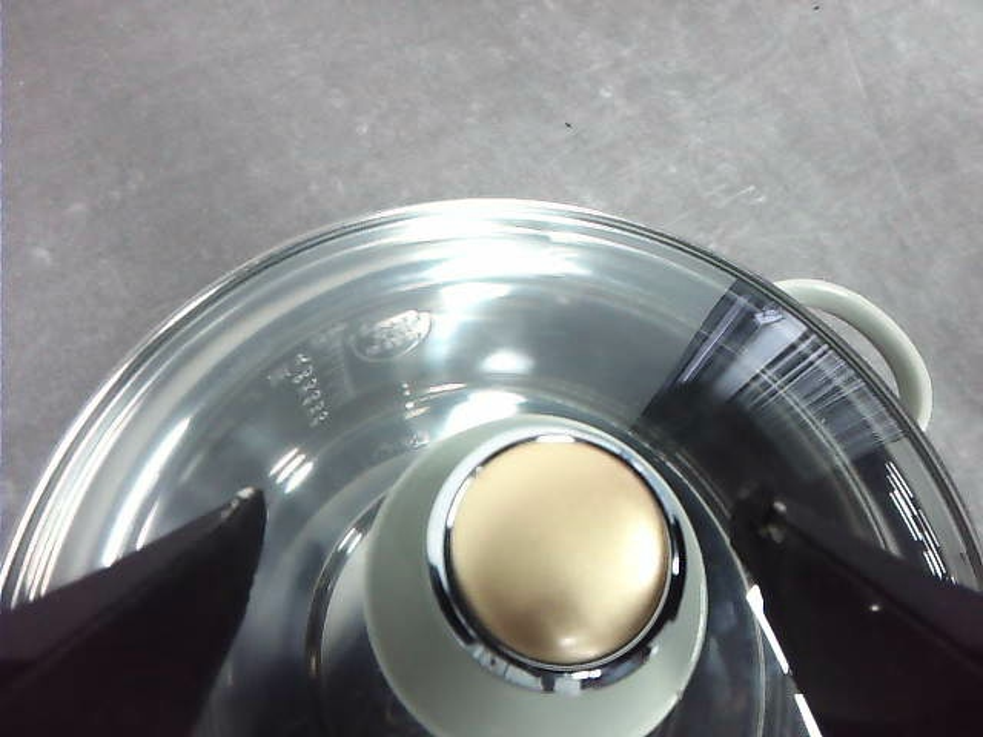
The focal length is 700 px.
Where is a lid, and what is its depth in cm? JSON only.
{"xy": [393, 333], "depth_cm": 22.1}
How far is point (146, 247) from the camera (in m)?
0.367
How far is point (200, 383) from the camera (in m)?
0.190
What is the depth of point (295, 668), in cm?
24.5
